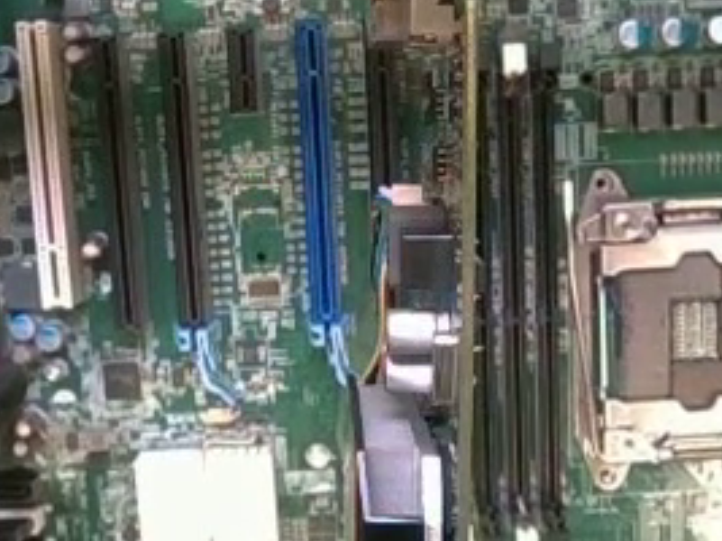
how far away is pixel <112, 474> from the camera in this shot
A rough figure will do.
Answer: 34 cm
I want to know how far pixel <106, 152> is from the camera. A rough figure will do.
Answer: 32 cm
How far back from the lens is pixel <296, 388>? A rough figure will do.
Answer: 34 cm
How far is pixel <117, 458> from me, looking through this camera? A rough figure will do.
Answer: 34 cm
camera to pixel <266, 320> distance pls
A rough figure will do.
Answer: 33 cm
Let me know the depth of pixel <709, 152>. A rough figure will do.
Answer: 33 cm
Depth reading at pixel <79, 201>? A rough figure will do.
Answer: 33 cm
